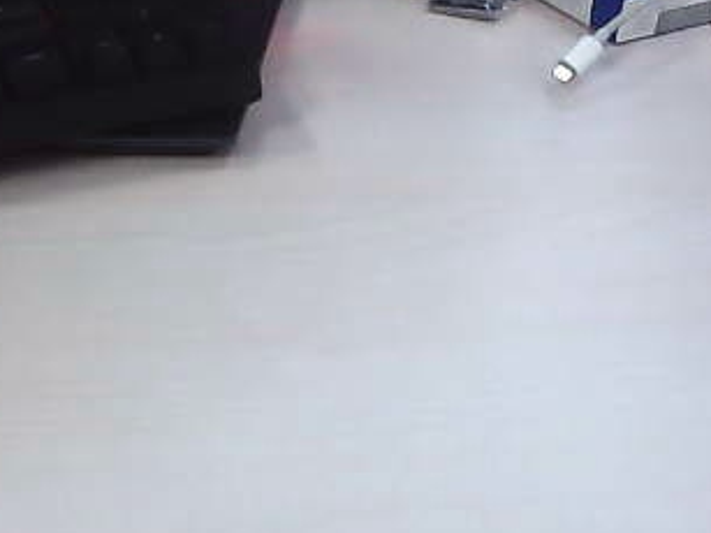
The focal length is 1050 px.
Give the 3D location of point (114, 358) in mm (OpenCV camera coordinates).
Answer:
(-72, 27, 313)

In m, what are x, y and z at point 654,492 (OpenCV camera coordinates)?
(0.078, 0.059, 0.274)

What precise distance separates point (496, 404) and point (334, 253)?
0.289 ft

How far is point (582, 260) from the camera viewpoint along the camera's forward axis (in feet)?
1.177

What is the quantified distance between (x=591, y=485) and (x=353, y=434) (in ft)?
0.215

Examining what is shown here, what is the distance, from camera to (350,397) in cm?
30.1

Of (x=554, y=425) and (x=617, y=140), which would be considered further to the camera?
(x=617, y=140)

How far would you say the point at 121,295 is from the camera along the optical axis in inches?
13.30

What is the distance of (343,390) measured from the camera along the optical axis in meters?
0.303

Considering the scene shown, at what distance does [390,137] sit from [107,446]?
0.633 feet

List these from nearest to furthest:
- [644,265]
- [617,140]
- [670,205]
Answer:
1. [644,265]
2. [670,205]
3. [617,140]

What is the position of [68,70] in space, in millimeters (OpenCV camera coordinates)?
(-104, -70, 383)

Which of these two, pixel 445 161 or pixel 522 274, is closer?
pixel 522 274

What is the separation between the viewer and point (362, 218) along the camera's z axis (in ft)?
1.239

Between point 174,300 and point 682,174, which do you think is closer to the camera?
point 174,300

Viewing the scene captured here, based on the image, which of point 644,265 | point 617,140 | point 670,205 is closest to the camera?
point 644,265

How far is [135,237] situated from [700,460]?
7.82 inches

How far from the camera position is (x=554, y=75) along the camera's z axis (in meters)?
0.459

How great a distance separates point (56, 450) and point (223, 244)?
10.4 centimetres

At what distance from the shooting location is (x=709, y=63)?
0.491 metres

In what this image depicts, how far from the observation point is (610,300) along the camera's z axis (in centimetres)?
34.2

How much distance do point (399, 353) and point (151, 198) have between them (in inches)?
4.81

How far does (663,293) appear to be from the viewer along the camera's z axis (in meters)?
0.344
